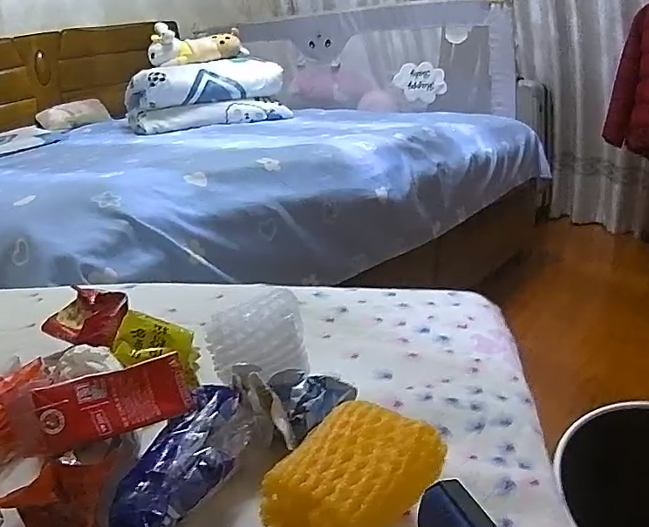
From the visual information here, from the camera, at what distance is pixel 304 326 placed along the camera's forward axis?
0.436 meters

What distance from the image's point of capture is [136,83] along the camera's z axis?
6.387 feet

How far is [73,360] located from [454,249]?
4.061ft

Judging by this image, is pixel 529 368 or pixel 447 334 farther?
pixel 529 368

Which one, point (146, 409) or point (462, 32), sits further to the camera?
point (462, 32)

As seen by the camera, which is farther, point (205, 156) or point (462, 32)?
point (462, 32)

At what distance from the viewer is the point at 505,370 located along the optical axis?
372 mm

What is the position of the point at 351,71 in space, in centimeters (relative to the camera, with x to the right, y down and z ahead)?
(15.4, -85.5, 231.0)

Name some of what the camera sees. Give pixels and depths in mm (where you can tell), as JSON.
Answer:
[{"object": "yellow foam net", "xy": [350, 481]}, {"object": "blue wrapper", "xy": [176, 481], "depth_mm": 222}, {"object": "white foam net", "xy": [258, 328]}]

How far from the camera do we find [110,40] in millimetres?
2599

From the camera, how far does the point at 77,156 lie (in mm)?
1470

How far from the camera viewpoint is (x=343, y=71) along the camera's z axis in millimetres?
2343

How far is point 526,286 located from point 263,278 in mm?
1209

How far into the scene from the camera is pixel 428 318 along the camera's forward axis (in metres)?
0.450

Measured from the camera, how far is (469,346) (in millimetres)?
404

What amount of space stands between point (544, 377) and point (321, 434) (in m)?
1.150

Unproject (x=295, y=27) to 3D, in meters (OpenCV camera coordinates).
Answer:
(-0.088, -1.141, 2.438)

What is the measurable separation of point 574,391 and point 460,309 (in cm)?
90.0
